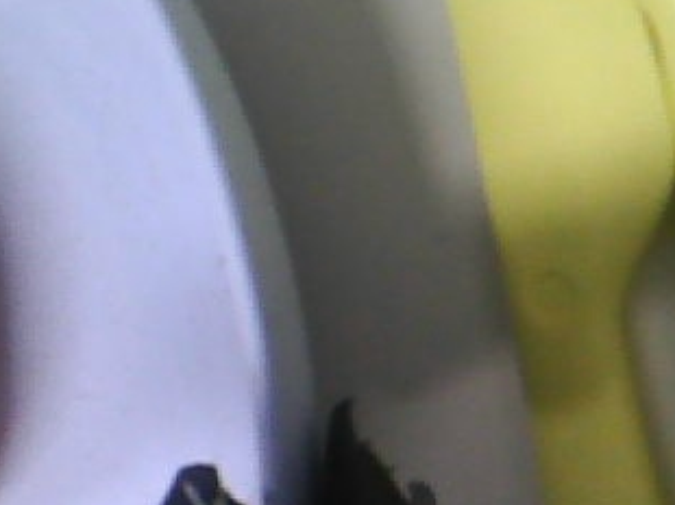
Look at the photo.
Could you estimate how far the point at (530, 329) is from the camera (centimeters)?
It's about 12.3 centimeters away.
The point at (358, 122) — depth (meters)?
Estimated at 0.136 meters.
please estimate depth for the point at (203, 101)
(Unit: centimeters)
Looks like 11.4 centimeters.
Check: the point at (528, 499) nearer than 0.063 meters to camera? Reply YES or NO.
NO
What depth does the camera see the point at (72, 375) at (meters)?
Looks like 0.152 meters.
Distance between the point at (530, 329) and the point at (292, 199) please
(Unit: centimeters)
~3.8 centimeters
